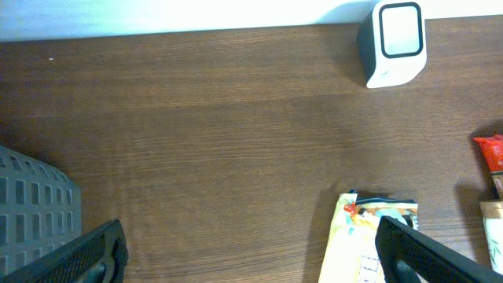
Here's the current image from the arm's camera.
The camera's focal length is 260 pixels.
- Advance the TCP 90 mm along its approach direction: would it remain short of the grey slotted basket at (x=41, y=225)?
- Yes
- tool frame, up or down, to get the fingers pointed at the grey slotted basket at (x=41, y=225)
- Down
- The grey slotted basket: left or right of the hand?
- Left
